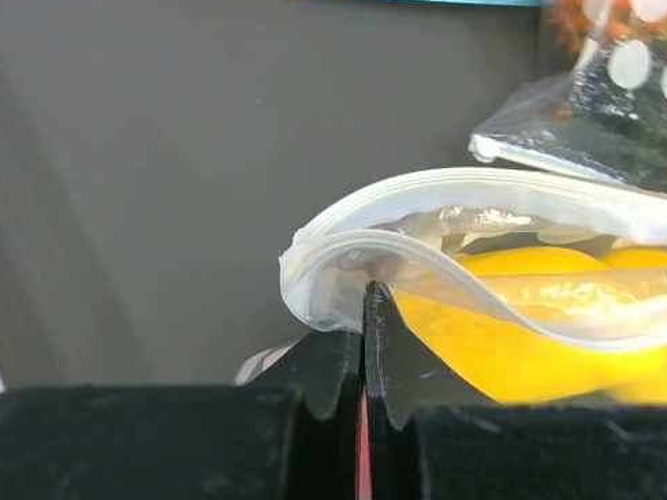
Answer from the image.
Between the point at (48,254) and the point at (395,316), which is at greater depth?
point at (48,254)
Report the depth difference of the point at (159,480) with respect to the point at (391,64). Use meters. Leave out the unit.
-0.398
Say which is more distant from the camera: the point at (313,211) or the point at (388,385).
point at (313,211)
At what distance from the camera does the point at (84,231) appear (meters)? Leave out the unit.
0.373
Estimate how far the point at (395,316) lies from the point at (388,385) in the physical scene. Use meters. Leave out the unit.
0.037
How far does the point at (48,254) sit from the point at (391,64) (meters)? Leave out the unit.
0.292
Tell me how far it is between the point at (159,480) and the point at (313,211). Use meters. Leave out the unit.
0.359
